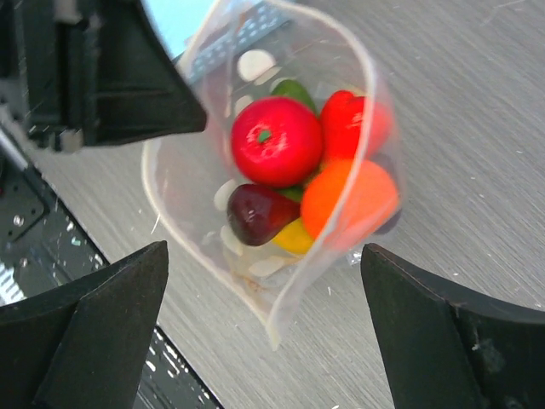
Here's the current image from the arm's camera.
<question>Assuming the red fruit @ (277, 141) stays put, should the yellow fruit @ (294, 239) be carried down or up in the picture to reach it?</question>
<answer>Up</answer>
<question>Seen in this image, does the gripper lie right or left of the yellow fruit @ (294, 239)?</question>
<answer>Left</answer>
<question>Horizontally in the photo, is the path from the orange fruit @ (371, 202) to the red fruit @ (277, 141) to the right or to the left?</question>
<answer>Left</answer>
